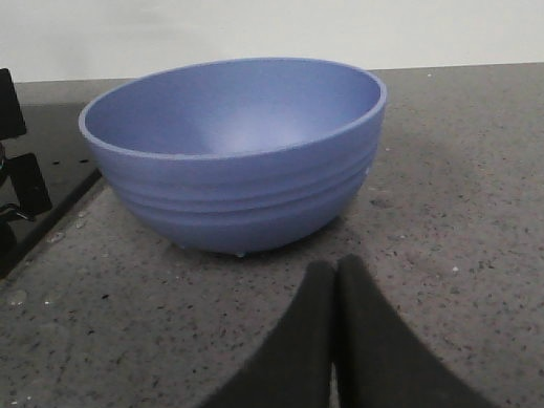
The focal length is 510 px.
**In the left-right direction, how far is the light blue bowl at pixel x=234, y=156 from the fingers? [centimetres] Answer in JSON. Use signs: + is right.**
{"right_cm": -3.9}

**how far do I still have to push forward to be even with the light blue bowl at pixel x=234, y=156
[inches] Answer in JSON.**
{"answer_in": 3.2}

